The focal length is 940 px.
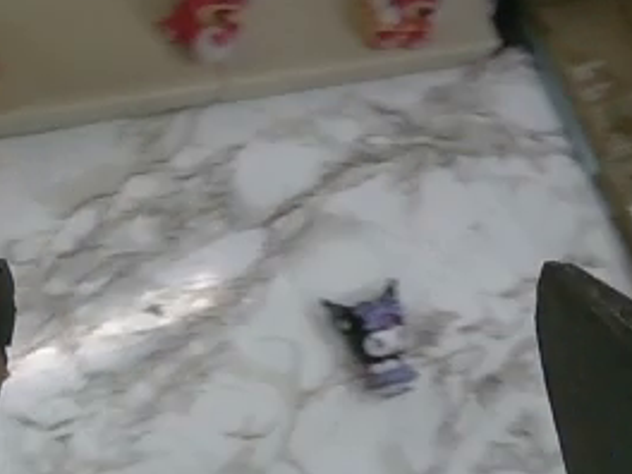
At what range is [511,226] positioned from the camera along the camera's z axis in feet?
2.209

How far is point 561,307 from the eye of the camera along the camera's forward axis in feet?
0.439

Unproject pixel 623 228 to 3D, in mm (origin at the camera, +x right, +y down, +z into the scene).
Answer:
(234, -7, 715)

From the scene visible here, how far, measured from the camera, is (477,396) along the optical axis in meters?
0.618

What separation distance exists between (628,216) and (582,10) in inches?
6.57

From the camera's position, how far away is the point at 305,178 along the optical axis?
601mm

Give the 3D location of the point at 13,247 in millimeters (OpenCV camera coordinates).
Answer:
(-161, 5, 499)

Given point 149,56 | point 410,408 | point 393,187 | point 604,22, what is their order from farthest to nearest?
1. point 604,22
2. point 393,187
3. point 410,408
4. point 149,56

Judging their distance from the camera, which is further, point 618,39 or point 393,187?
point 618,39

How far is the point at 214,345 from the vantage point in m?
0.539

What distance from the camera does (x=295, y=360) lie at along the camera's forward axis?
1.840ft

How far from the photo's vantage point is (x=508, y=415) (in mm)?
626

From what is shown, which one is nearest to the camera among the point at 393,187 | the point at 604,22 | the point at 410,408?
the point at 410,408

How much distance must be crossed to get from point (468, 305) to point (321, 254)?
0.113 metres

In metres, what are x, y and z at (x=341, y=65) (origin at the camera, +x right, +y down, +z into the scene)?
(0.016, -0.112, 0.607)

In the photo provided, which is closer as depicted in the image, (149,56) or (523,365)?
(149,56)

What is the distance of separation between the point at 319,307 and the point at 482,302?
0.126 metres

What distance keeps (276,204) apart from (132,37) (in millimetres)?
134

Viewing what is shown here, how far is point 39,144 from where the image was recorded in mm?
521

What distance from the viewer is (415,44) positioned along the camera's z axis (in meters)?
0.632

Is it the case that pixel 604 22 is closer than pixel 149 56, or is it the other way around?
pixel 149 56

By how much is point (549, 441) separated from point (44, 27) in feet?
1.361

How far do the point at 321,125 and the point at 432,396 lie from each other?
18.8 cm
